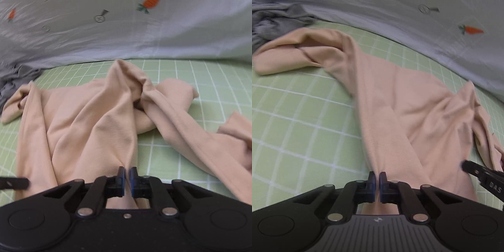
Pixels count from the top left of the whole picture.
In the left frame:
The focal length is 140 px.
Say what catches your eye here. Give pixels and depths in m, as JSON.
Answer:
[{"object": "sheet", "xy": [213, 93], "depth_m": 0.225}]

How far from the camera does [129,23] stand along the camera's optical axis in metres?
0.314

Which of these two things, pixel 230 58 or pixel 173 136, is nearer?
pixel 173 136

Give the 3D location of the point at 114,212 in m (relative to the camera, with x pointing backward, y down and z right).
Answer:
(-0.053, 0.036, -0.005)

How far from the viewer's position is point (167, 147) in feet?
0.590

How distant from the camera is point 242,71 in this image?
255mm

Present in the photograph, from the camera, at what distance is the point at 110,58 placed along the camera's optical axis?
1.243ft

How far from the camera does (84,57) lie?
407mm

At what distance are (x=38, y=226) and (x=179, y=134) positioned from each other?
0.471 feet

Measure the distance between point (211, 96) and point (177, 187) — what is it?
21.1 cm

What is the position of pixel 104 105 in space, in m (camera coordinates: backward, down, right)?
(-0.173, -0.025, -0.026)

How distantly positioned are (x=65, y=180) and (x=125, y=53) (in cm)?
34.5

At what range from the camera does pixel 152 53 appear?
0.343 meters

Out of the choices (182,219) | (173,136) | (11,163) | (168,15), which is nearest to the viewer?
(182,219)

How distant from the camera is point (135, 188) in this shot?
8.8 centimetres

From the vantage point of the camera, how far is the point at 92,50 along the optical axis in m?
0.395

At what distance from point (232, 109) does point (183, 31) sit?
22.6cm

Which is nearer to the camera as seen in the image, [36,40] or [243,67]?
[243,67]
